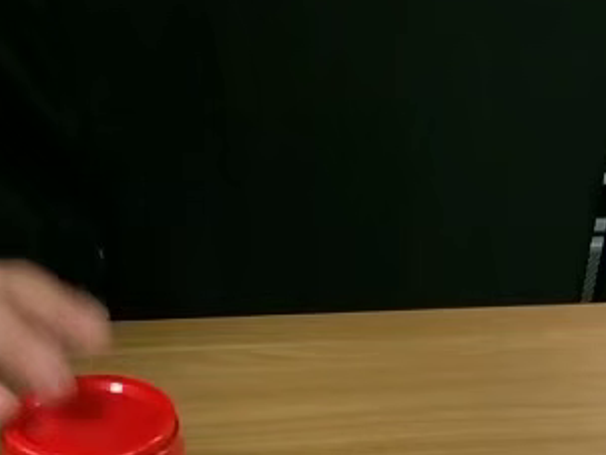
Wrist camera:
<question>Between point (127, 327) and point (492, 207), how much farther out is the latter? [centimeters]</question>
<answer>About 38.9 cm</answer>
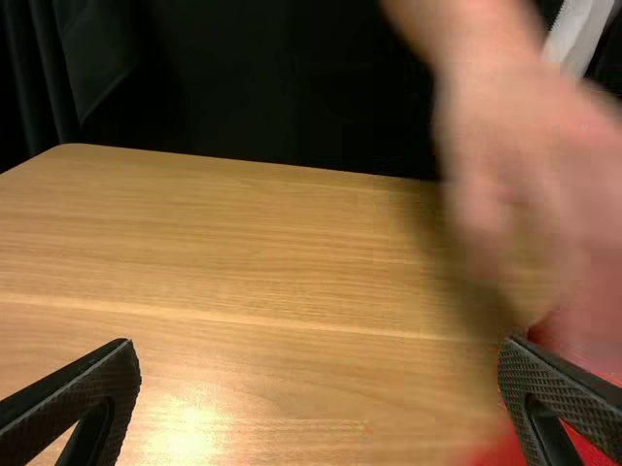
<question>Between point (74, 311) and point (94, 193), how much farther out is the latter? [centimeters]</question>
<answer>About 16.4 cm</answer>
